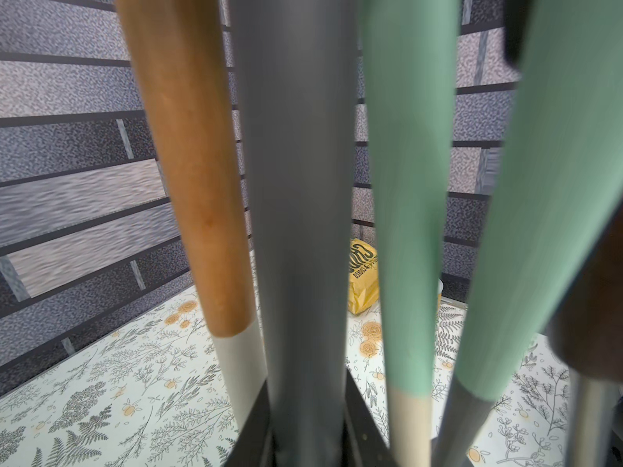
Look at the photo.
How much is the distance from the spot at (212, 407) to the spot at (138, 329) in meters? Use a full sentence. The segment joining the spot at (212, 407) and the spot at (138, 329) has a length of 0.262 m.
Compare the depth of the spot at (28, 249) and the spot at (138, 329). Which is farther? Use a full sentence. Between the spot at (28, 249) and the spot at (138, 329), the more distant from the lens is the spot at (138, 329).
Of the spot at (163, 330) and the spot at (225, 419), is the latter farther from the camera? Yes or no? No.
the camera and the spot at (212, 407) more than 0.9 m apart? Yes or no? No.
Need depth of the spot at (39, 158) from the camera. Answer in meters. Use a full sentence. The camera sees the spot at (39, 158) at a depth of 0.429 m.
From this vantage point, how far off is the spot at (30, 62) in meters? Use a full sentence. The camera is separated from the spot at (30, 62) by 0.403 m.
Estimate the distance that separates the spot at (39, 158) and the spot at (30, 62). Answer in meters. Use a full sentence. The direct distance between the spot at (39, 158) and the spot at (30, 62) works out to 0.139 m.
